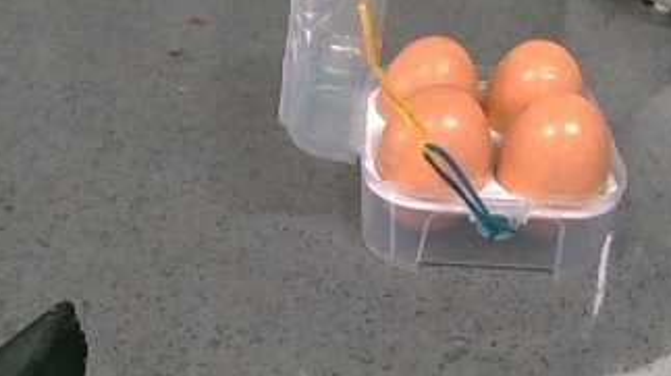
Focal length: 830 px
* **the egg at 559,142 est. width (m):** 0.039
* **the egg at 559,142 distance from viewpoint (m):** 0.301
